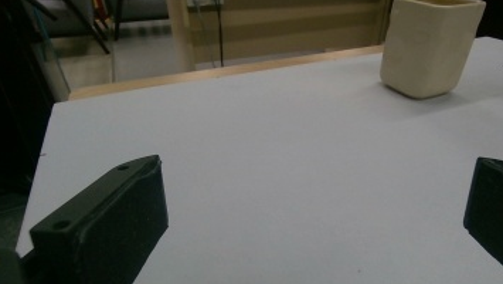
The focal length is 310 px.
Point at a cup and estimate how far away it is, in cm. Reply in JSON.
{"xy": [434, 19], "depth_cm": 32.8}
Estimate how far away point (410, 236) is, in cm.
20.8
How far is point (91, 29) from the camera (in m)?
2.748
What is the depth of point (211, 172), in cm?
26.3
